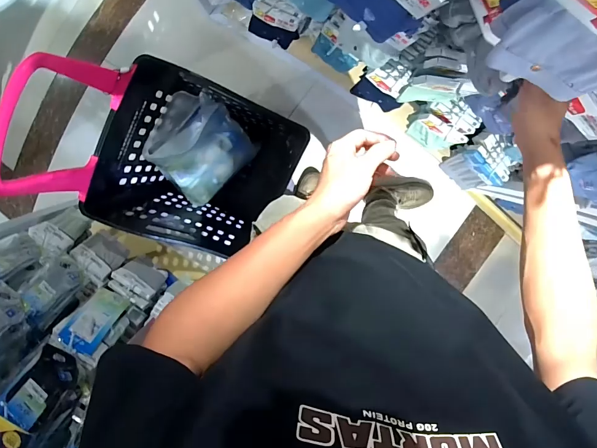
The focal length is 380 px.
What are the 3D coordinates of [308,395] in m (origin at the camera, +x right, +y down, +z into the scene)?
(0.004, 0.113, 0.233)

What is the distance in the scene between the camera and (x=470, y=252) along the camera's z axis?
64.35 inches

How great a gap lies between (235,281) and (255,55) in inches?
48.45

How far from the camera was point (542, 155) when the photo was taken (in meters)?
0.342

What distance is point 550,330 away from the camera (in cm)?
31.6

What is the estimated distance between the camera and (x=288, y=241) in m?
0.391

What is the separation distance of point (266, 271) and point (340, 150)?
15.8 centimetres

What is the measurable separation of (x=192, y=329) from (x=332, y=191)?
20.3cm

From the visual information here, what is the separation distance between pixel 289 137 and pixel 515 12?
1147 millimetres

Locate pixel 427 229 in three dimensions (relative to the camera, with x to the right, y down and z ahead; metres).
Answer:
(0.530, 0.015, 1.497)

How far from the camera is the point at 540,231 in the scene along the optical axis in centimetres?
34.4

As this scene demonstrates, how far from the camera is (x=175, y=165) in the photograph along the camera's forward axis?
3.763 feet

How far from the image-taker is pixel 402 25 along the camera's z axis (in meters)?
0.437

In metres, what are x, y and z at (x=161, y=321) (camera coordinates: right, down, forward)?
(-0.143, 0.093, 0.360)

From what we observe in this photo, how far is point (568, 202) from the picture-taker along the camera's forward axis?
0.329m

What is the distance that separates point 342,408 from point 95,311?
0.789 meters

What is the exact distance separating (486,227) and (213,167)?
3.947 ft

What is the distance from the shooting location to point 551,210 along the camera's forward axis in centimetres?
33.5
